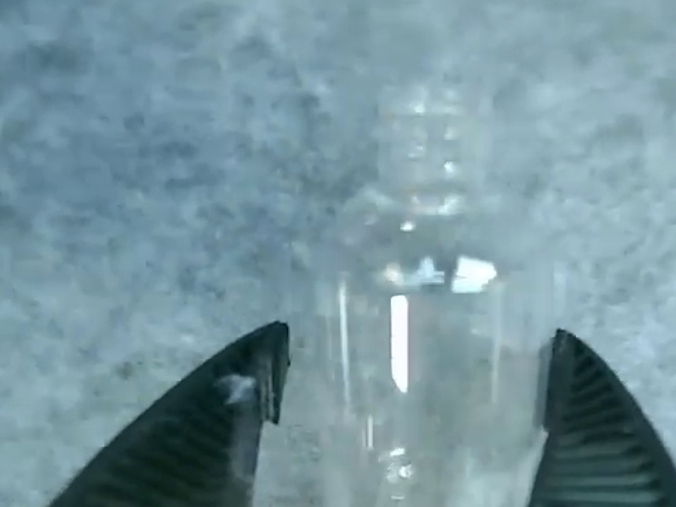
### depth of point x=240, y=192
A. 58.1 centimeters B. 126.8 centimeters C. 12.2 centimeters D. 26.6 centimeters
C

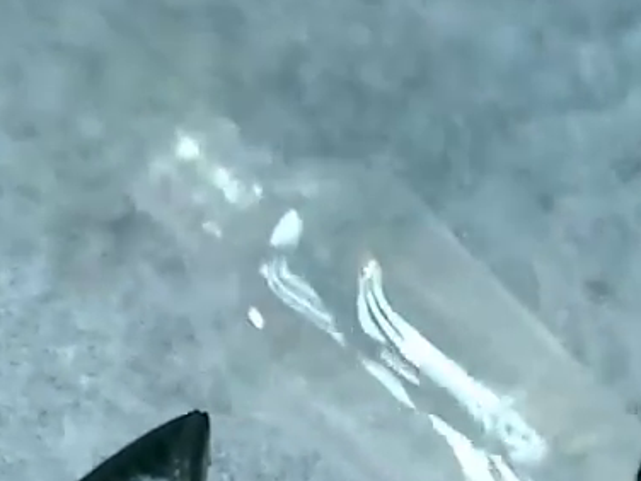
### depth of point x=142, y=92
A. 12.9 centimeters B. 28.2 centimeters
A

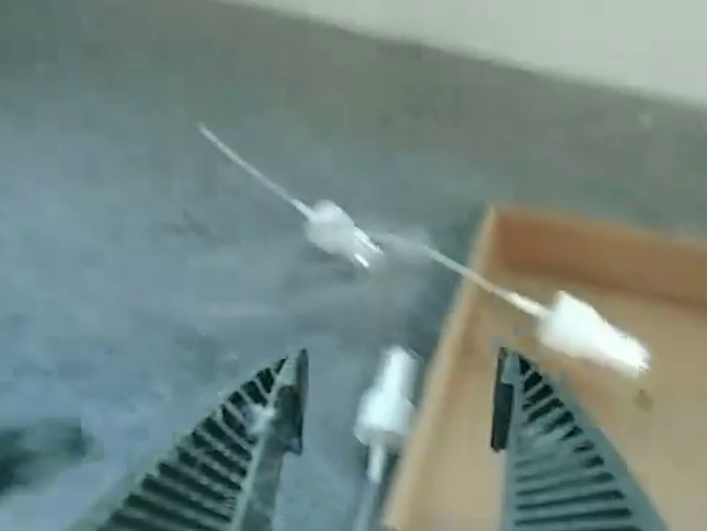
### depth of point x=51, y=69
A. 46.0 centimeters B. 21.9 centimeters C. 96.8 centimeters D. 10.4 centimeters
A

